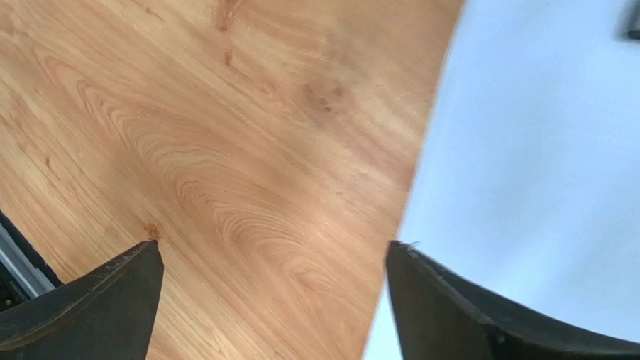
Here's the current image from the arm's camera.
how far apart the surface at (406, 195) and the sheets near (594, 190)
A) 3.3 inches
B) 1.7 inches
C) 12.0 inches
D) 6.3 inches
A
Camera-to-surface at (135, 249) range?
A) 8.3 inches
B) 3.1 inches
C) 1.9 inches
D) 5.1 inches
D
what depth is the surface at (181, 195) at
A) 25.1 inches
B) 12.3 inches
B
